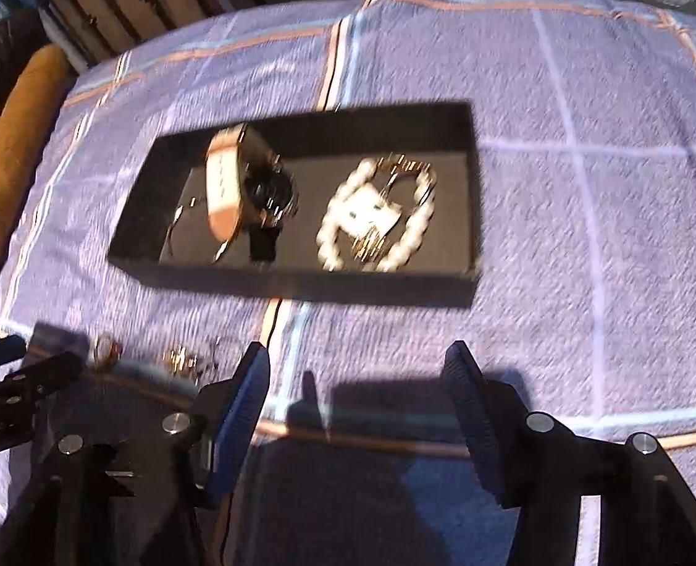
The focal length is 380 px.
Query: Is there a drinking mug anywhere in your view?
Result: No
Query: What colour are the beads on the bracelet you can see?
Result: White
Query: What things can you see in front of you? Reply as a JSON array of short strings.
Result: ["open box", "watch", "beaded bracelet", "small pieces of jewellery", "striped cloth", "gripper fingers"]
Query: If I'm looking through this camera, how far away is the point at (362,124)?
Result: Around 192 mm
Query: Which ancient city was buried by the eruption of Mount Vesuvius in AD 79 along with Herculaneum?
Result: Pompeii was buried by the eruption along with Herculaneum.
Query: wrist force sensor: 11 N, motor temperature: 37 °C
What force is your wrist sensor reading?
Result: 11 N
